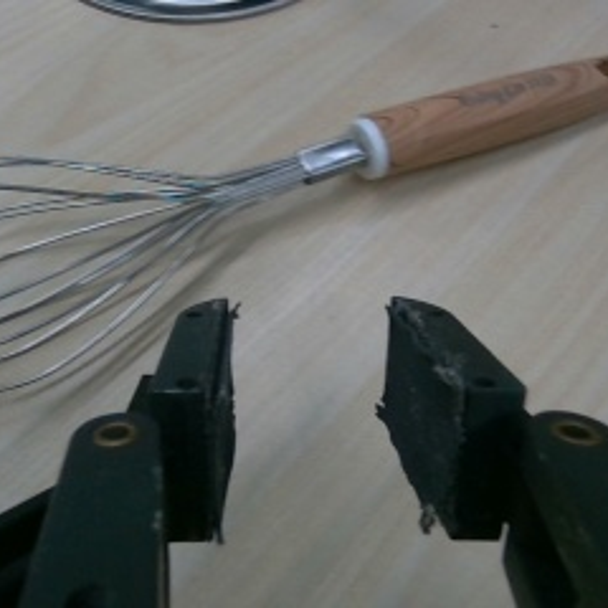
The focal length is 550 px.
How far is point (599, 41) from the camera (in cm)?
22.3
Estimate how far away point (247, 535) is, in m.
0.129
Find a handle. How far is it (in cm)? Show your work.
Position in the image: (480, 117)
Endpoints: (500, 80), (515, 139)
Apparent size = √((515 - 500)² + (139 - 80)²) = 61 px
True size ≈ 2.0 cm
Distance = focal length · true size / apparent size = 550 · 2.0 / 61 = 18.0 cm
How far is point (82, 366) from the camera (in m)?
0.148
